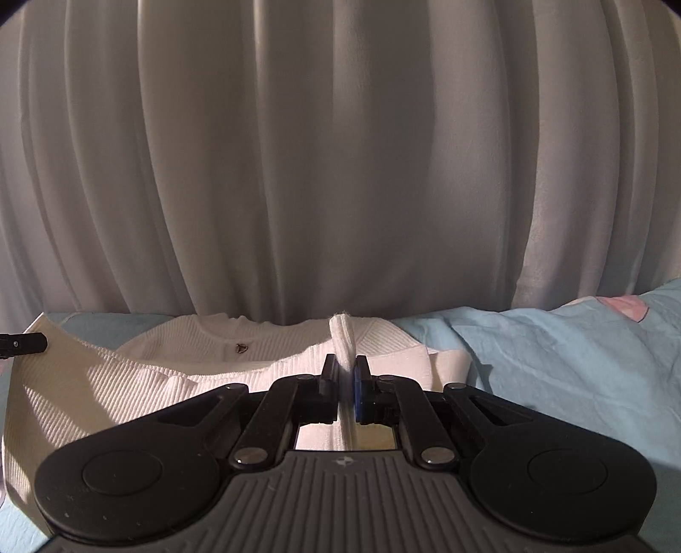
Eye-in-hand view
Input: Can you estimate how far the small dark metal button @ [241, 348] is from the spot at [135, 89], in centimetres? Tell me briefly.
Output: 40.4 cm or so.
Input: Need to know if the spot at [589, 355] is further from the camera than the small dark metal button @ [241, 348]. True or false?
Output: false
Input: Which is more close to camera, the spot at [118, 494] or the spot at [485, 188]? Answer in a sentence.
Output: The closer one is the spot at [118, 494].
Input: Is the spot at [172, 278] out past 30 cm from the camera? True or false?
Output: true
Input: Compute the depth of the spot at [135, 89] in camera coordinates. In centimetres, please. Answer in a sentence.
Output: Its depth is about 31.6 cm.
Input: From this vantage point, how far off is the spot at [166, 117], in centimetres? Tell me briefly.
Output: Looks like 32.0 cm.
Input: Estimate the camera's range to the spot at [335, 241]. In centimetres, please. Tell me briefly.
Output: Looks like 42.5 cm.
